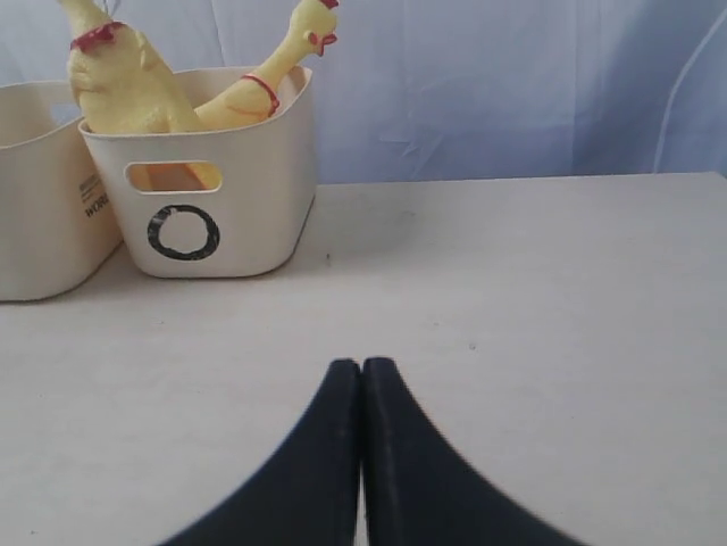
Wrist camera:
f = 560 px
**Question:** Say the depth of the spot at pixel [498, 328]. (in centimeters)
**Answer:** 42.9cm

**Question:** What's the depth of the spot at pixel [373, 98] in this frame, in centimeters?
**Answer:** 77.8cm

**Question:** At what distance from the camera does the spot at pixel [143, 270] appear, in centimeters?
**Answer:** 52.8cm

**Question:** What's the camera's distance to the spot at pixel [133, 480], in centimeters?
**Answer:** 33.1cm

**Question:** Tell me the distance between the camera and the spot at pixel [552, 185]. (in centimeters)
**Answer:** 64.0cm

